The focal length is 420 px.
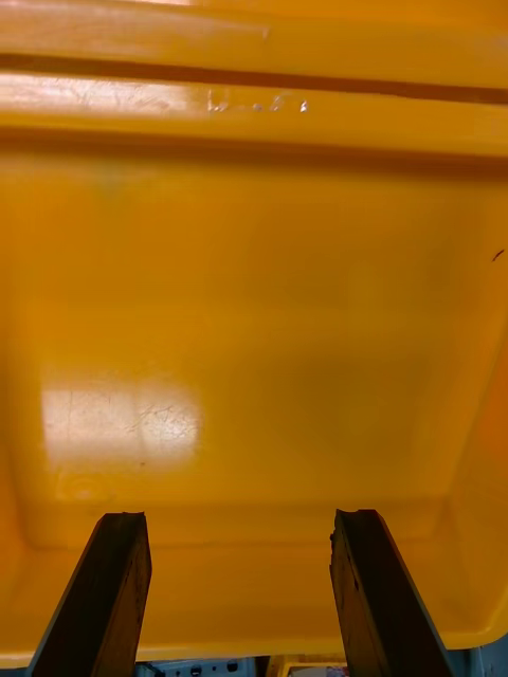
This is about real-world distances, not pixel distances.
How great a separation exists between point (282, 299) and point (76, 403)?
135 millimetres

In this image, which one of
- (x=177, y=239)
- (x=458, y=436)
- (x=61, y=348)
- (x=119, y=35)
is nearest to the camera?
(x=119, y=35)

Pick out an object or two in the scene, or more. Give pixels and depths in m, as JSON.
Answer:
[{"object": "empty yellow bin", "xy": [255, 317], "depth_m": 0.228}]

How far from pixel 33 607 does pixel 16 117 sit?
0.29 metres

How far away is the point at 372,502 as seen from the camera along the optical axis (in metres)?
0.29

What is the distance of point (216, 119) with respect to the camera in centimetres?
13.0

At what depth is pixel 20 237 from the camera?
0.663ft

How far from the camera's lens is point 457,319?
238 mm

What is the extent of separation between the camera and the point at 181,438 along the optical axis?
0.26 m

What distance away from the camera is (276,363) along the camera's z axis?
0.24 m

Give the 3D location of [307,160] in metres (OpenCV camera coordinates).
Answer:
(0.030, -0.079, 0.196)

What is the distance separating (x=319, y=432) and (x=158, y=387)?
4.13 inches

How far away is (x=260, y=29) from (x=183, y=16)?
2.3 cm

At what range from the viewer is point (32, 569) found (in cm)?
28.6

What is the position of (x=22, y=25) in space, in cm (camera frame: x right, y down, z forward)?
(-6.3, -8.6, 11.7)

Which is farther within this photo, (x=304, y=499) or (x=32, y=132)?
(x=304, y=499)

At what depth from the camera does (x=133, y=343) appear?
23.0 centimetres
